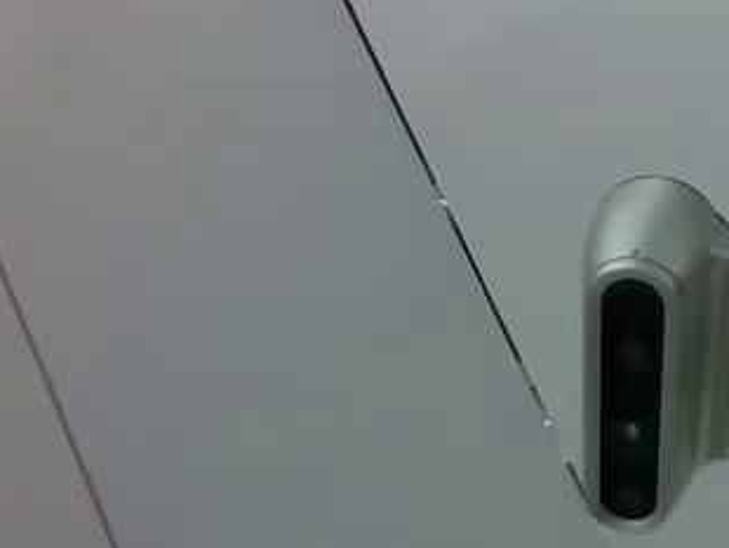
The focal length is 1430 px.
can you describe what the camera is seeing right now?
it's mostly a plain, smooth grey surface with thin diagonal lines running across it. on the right there's a rounded silvery piece with a glossy black oval panel in it, partly cut off by the edge of the photo.
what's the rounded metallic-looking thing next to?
the lower end of a thin diagonal line
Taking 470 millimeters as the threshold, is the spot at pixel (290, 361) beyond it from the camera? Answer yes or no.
yes
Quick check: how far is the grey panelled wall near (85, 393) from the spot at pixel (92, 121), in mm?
roughly 181 millimeters
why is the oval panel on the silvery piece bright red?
it isn't red, it's black
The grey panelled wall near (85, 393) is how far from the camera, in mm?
roughly 679 millimeters
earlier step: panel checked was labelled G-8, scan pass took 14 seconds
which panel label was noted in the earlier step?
the panel checked earlier was labelled G-8.
